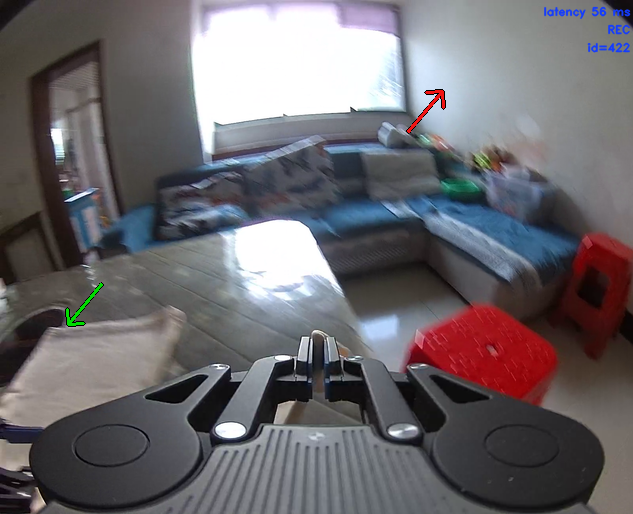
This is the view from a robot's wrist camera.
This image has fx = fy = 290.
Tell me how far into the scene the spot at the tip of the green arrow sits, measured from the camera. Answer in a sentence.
I'd say 0.37 m.

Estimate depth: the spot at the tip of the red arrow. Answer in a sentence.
The depth is 2.13 m.

